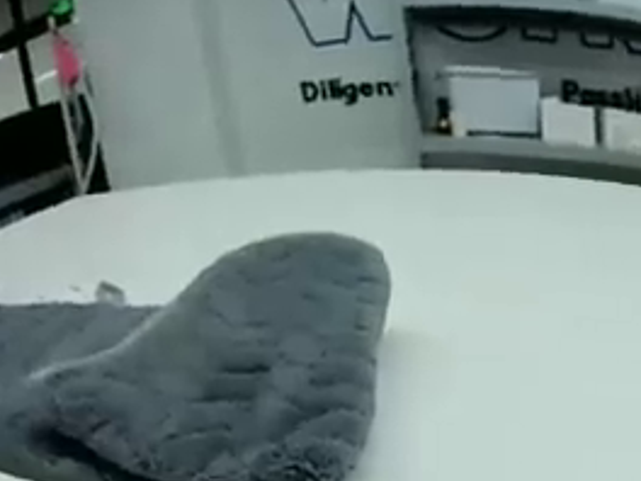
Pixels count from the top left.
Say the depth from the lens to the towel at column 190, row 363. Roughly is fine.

0.2 m

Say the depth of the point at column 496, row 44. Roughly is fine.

2.3 m

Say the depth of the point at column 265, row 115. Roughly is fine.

2.6 m

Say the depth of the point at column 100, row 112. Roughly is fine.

2.6 m

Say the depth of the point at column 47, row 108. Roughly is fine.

3.1 m

